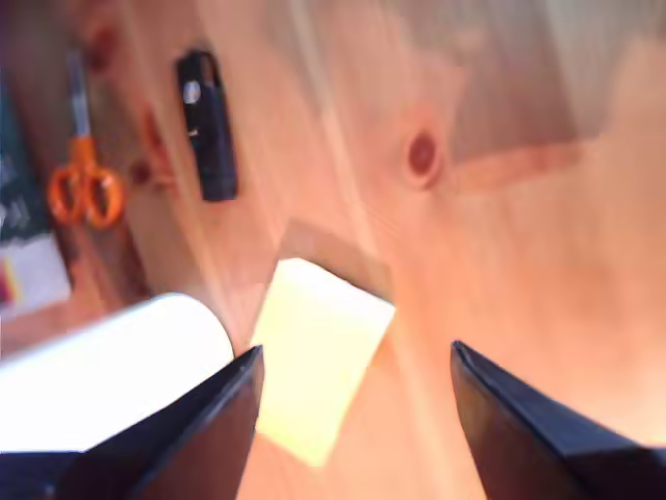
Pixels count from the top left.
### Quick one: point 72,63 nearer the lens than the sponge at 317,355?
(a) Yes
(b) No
b

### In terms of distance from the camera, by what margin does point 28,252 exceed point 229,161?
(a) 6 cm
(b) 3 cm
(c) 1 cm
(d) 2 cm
a

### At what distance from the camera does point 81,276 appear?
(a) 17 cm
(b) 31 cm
b

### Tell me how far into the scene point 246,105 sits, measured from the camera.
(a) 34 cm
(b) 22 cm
b

